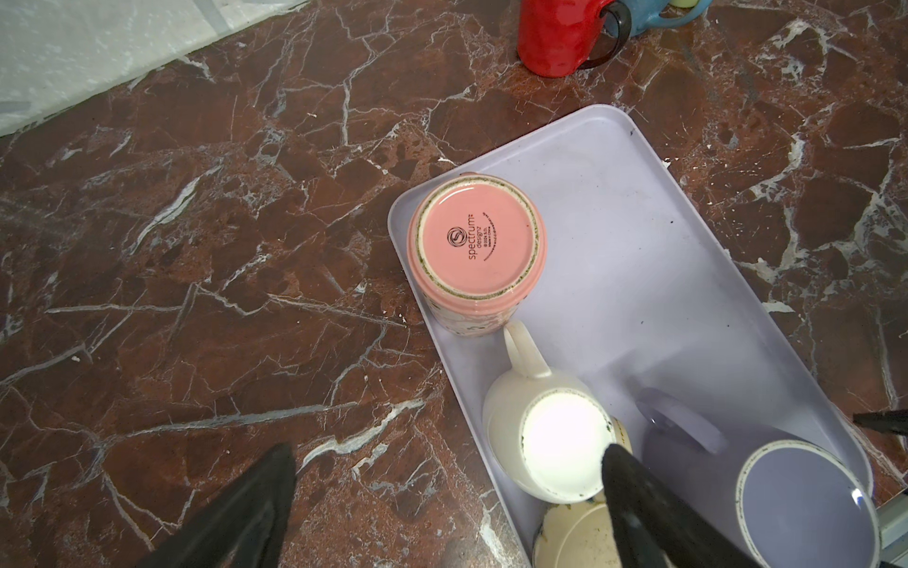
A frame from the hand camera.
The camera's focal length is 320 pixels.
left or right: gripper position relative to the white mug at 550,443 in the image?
left

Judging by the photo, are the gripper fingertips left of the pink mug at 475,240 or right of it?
left

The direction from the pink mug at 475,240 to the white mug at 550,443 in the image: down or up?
down

